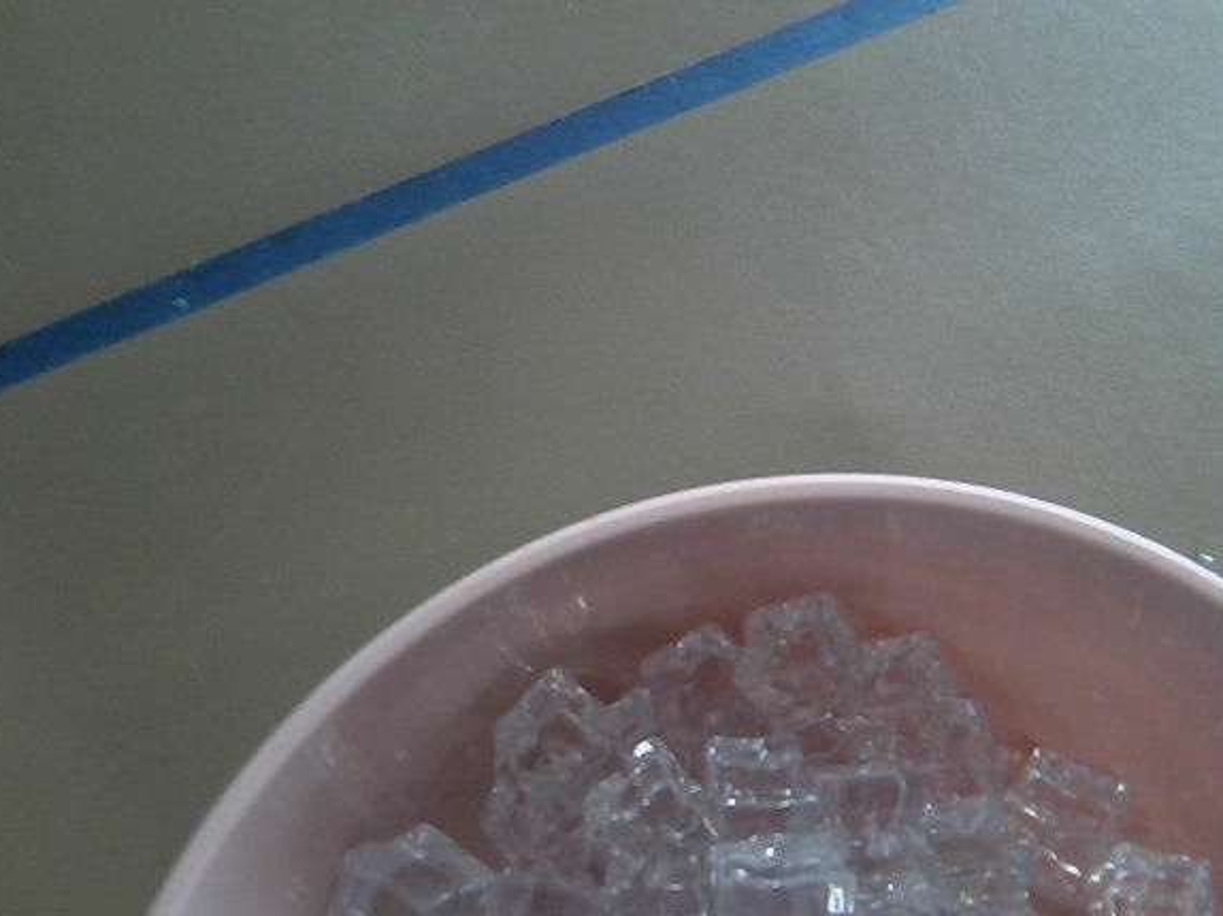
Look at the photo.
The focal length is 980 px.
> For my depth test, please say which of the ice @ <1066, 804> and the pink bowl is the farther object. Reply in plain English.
The ice is the more distant one.
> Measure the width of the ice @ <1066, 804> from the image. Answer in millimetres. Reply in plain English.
Close to 19 mm.
